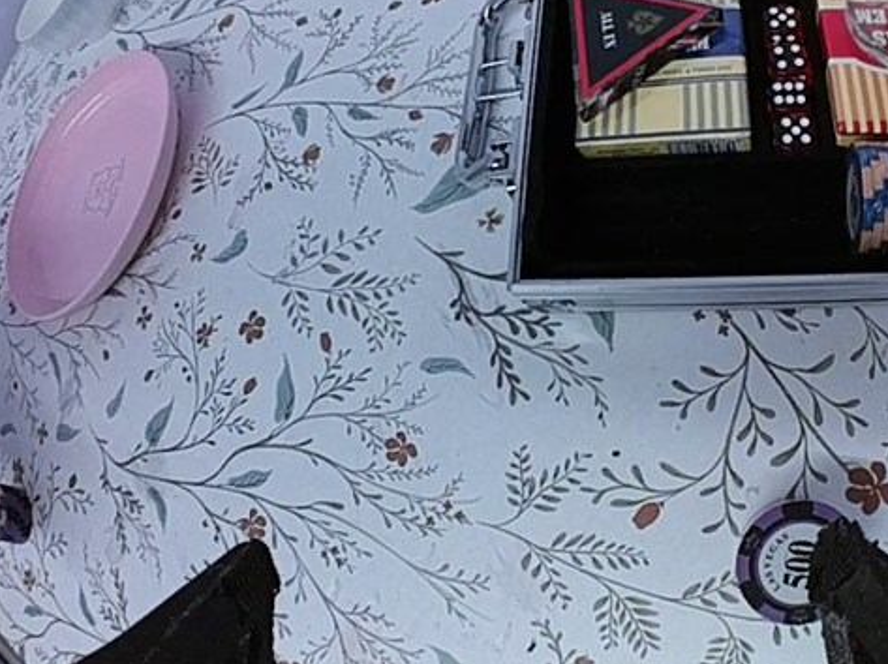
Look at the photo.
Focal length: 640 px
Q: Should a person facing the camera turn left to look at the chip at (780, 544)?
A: Yes
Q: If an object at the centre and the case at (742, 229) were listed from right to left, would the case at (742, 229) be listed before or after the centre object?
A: Before
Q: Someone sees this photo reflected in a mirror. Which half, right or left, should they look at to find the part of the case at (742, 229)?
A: Left
